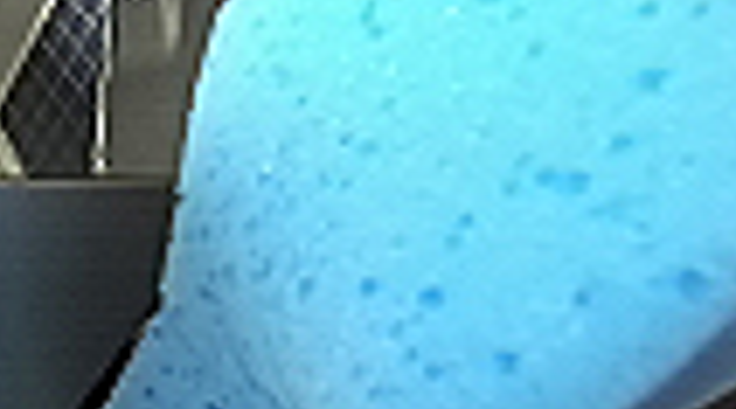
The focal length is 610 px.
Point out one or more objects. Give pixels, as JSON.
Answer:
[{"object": "sponge", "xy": [524, 176]}]

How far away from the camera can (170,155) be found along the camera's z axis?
53.9cm

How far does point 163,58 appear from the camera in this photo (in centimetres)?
55.6

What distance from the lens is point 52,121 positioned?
0.938 m

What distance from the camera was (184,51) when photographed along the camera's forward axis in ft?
1.791

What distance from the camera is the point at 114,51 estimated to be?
1.895ft
